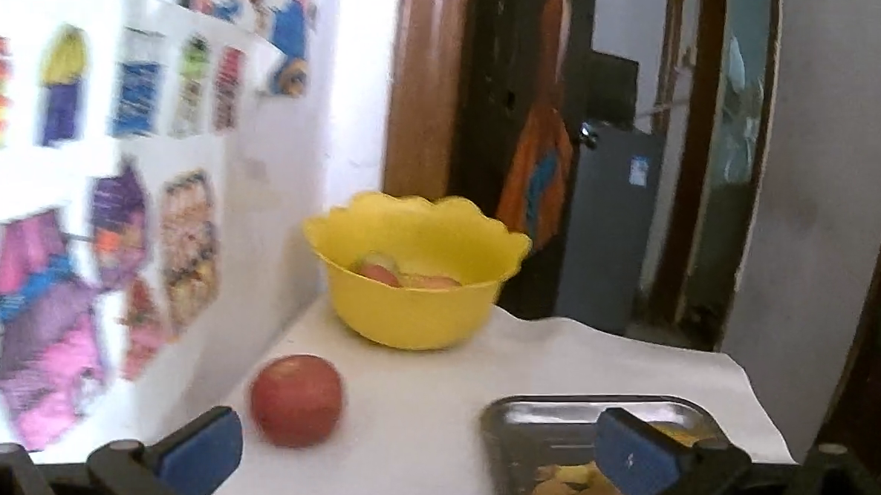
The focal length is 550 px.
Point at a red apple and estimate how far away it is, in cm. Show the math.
Pixel: (296, 399)
Edge pixels: (247, 401), (343, 401)
Size in the image = 343 - 247 = 96 px
True size ≈ 6.7 cm
Depth = focal length · true size / size in the image = 550 · 6.7 / 96 = 38.4 cm
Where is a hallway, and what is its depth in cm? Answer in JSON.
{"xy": [674, 99], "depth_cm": 223.9}
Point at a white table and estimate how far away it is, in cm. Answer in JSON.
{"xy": [414, 455], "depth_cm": 38.6}
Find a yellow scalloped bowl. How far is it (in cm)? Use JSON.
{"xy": [417, 310], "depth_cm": 49.1}
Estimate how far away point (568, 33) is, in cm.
119.4
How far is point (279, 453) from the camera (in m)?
0.366
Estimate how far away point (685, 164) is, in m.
2.268
